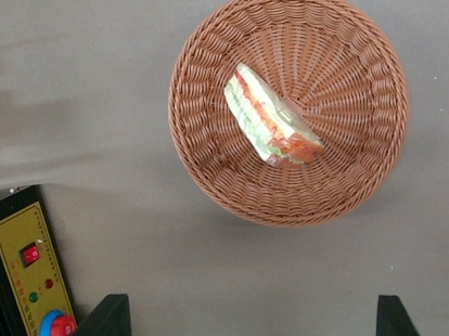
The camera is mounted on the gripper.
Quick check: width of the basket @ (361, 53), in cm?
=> 29.2 cm.
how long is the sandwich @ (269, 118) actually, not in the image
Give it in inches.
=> 5.6 in.
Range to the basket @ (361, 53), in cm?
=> 52.3 cm.
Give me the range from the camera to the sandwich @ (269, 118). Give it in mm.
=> 462 mm.
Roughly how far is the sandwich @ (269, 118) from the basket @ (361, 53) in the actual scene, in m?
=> 0.155 m.
